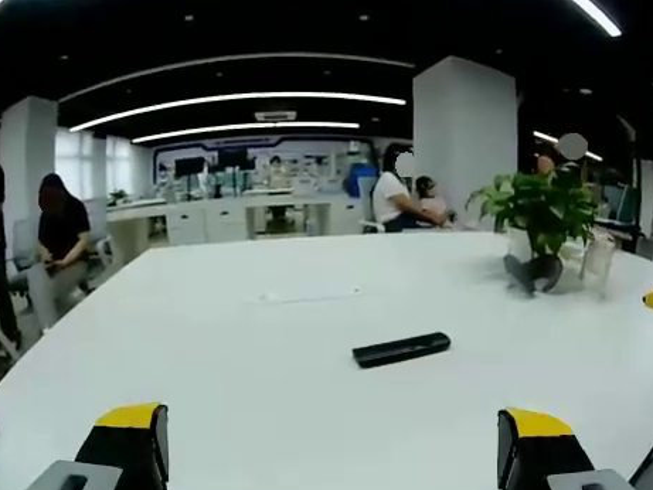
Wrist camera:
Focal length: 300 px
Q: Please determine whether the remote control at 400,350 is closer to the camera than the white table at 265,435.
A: No.
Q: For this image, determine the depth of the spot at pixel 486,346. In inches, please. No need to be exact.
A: Around 16 in.
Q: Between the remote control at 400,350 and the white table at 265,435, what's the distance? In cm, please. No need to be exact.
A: Around 22 cm.
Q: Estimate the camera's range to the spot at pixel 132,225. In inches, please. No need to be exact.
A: Around 113 in.
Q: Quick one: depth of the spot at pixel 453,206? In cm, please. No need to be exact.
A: Around 282 cm.
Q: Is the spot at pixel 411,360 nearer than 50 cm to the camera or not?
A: Yes.
